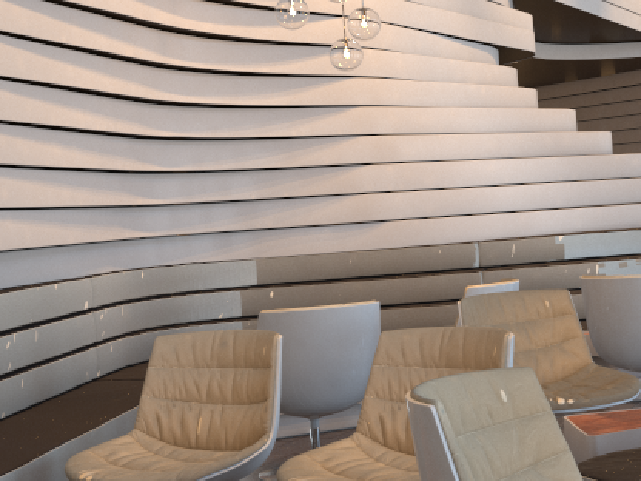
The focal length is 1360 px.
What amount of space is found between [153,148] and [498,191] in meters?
2.52

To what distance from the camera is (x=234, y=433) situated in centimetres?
468

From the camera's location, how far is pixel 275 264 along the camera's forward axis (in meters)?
8.32

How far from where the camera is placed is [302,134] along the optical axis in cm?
822

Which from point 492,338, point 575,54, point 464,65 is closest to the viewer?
point 492,338

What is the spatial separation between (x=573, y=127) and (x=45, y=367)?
4965 millimetres

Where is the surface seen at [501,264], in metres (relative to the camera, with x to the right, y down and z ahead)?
(1.16, 0.15, 8.67)

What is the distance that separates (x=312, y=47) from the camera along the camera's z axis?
8168 mm

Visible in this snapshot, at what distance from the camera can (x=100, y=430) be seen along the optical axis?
217 inches

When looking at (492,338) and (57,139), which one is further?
(57,139)

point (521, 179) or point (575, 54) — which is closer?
point (521, 179)

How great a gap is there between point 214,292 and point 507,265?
1.94 metres

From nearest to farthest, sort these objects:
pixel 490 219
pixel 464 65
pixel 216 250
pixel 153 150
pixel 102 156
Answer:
1. pixel 102 156
2. pixel 153 150
3. pixel 216 250
4. pixel 490 219
5. pixel 464 65

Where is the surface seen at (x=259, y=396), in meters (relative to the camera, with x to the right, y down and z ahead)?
(-0.20, 0.53, 4.64)

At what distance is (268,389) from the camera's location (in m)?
4.52

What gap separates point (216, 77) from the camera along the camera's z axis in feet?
25.4

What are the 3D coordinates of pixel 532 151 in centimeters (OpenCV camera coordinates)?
(146, -61, 930)

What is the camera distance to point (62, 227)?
6.56 m

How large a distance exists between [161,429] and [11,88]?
183 centimetres

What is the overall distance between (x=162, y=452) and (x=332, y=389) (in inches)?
49.9

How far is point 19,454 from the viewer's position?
4.91m

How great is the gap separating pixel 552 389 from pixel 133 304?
2.89 m

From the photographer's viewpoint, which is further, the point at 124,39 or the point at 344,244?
the point at 344,244
